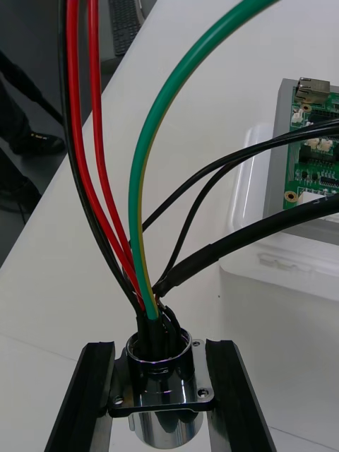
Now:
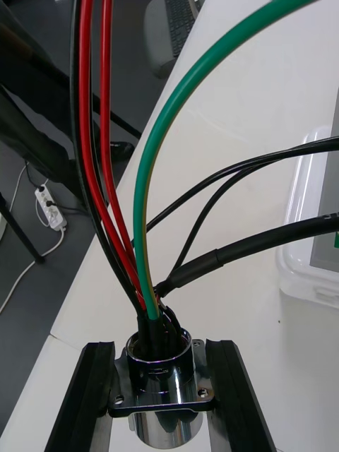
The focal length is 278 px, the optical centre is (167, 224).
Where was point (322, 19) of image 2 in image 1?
[254, 46]
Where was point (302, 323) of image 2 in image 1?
[239, 296]
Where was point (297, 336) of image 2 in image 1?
[235, 308]
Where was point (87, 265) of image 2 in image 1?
[20, 245]
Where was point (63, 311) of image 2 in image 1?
out of view
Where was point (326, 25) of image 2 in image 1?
[258, 51]
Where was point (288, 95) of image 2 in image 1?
[227, 102]
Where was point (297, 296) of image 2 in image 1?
[235, 272]
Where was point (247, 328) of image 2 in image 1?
[190, 303]
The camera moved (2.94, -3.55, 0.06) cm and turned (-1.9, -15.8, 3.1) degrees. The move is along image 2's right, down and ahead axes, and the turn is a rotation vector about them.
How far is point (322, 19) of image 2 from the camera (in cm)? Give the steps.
Match in image 1: (254, 46)
Lens distortion: too large to triangulate
Estimated depth: about 45.9 cm
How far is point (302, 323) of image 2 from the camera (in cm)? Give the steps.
Match in image 1: (239, 296)
Lens distortion: small
With the camera's turn undone = (239, 296) rotated by (1.9, 15.8, -3.1) degrees = (333, 288)
Shift in y = 288 - 323 = -35 px
Pixels from centre = 288 - 224 = 64 px
Depth = (focal length * move down - pixels from centre * move ahead) / shift = (278 * (-3.55) - 64 * 0.06) / (-35) = (-986.9 - 3.84) / (-35) = -990.74 / (-35) = 28.3 cm
